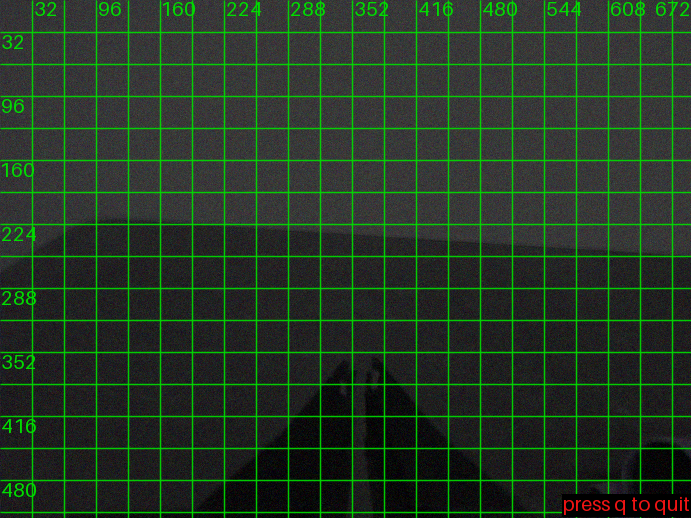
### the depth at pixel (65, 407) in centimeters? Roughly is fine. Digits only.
34

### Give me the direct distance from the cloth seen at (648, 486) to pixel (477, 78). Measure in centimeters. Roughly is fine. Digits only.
55

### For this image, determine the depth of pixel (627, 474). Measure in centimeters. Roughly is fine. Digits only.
29

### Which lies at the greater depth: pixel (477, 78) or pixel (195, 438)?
pixel (477, 78)

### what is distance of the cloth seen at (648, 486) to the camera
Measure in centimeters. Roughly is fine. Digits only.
28

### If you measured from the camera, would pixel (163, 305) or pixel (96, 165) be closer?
pixel (163, 305)

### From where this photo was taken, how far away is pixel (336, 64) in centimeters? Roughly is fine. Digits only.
67

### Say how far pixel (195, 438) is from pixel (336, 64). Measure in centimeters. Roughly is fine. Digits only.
52

